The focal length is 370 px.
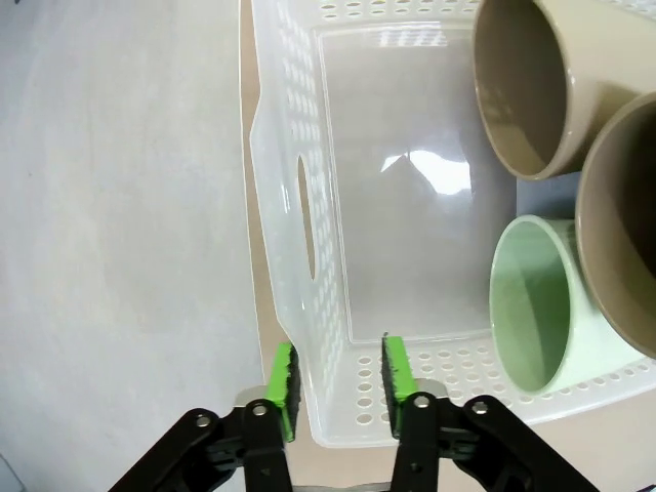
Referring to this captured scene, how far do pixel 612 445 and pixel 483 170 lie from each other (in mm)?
326

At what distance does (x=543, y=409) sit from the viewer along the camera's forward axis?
0.505ft

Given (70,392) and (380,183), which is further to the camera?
(70,392)

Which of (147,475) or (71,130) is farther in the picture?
(71,130)

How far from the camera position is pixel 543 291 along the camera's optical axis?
0.591 feet

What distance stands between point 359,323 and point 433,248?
67mm

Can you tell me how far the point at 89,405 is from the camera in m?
0.894

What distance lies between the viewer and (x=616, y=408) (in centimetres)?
24.8

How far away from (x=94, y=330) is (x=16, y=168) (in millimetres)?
479

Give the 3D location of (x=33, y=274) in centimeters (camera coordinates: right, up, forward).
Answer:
(-76.6, -5.4, 78.2)

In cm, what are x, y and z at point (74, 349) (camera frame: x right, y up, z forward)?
(-67.2, -26.0, 83.8)

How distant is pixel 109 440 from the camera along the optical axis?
37.69 inches

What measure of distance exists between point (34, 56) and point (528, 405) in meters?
1.139

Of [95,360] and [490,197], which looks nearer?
[490,197]

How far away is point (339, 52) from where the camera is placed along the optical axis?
8.25 inches

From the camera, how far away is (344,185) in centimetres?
22.7

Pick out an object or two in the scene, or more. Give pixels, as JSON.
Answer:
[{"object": "basket", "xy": [306, 309]}]

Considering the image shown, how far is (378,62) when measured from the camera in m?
0.210
